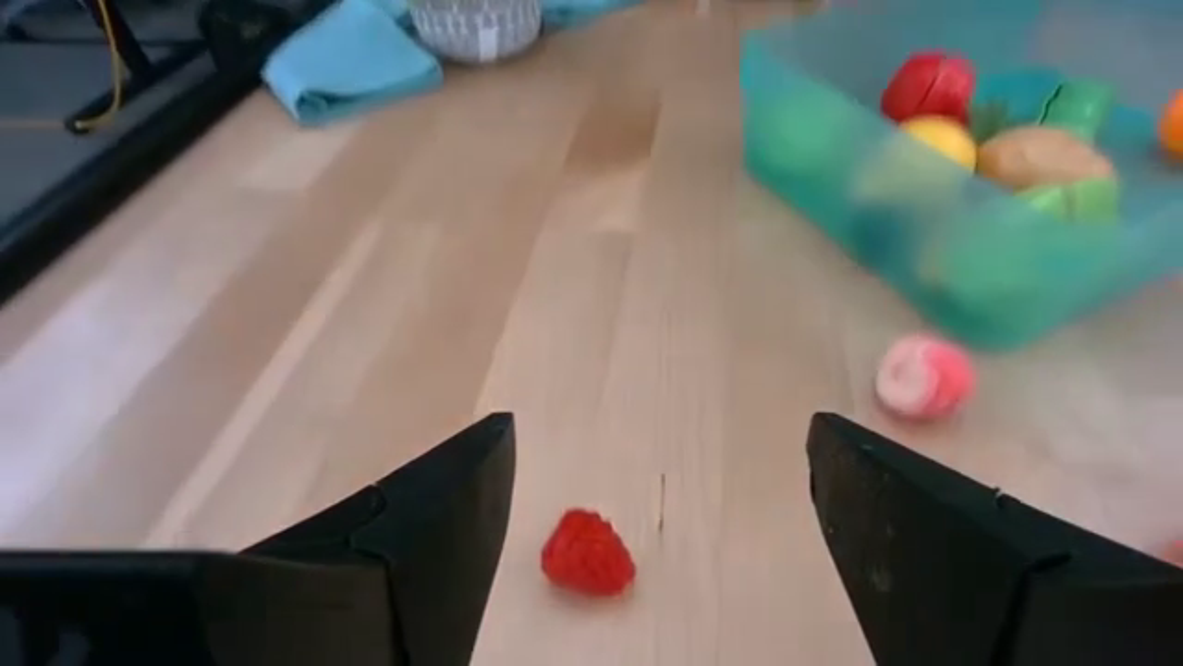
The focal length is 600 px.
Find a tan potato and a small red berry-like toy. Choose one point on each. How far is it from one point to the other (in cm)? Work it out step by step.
Tan potato: at (1037, 156), depth ≈ 26.5 cm
Small red berry-like toy: at (588, 567), depth ≈ 17.1 cm
Difference across the image ≈ 24.8 cm
Depth difference = 26.5 − 17.1 = 9.4 cm
Straight-line distance = √(difference across the image² + depth difference²) = √(24.8² + 9.4²) = 26.5 cm
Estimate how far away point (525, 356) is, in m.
0.245
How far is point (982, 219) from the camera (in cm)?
20.8
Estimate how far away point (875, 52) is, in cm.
33.4
